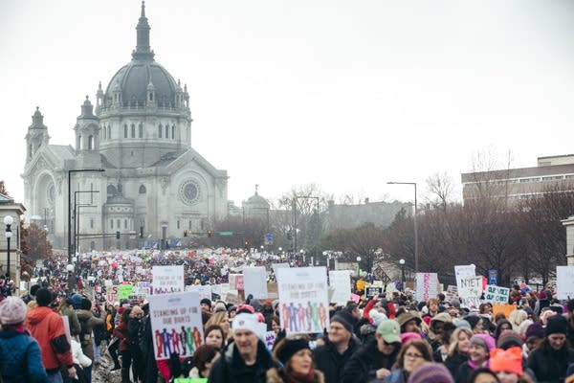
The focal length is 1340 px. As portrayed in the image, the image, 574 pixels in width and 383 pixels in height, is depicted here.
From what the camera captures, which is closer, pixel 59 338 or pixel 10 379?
pixel 10 379

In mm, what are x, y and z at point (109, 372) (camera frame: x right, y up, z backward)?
(-3035, -3101, -22984)

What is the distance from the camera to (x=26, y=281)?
49.1 m

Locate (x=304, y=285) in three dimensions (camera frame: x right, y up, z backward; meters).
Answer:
(0.17, -0.89, -12.75)

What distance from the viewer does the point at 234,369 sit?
9250 mm

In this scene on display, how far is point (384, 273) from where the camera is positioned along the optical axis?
233 feet

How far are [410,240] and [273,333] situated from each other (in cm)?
5570

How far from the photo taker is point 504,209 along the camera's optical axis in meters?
71.6

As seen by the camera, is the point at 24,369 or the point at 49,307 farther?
the point at 49,307

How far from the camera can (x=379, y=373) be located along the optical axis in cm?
1005

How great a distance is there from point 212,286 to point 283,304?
2230cm

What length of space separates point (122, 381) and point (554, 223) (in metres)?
39.7

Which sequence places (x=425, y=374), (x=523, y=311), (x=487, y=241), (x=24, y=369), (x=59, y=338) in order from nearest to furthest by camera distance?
(x=425, y=374)
(x=24, y=369)
(x=59, y=338)
(x=523, y=311)
(x=487, y=241)

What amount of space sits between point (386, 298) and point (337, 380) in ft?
42.8

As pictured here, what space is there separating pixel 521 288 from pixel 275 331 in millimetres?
17863

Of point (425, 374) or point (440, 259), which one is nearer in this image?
point (425, 374)

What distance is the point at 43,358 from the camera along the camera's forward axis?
12.6m

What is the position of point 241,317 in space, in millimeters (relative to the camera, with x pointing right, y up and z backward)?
(-316, -875, -9352)

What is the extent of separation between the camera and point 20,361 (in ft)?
34.0

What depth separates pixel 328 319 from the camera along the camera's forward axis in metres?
12.7

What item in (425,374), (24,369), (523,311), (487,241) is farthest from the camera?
(487,241)

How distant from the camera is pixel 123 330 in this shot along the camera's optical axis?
19.7 metres

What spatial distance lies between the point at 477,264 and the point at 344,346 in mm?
49494
